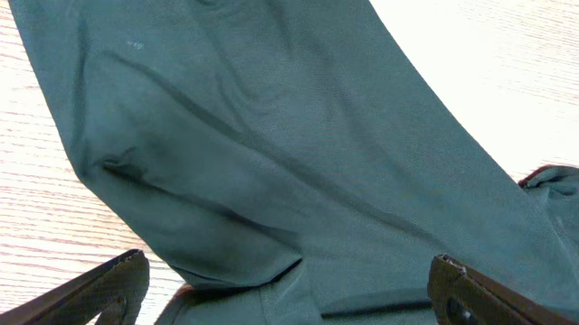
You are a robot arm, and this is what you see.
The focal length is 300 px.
L/R of the garment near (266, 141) w.r.t. gripper	left
tool tip to the garment along axis	169 mm
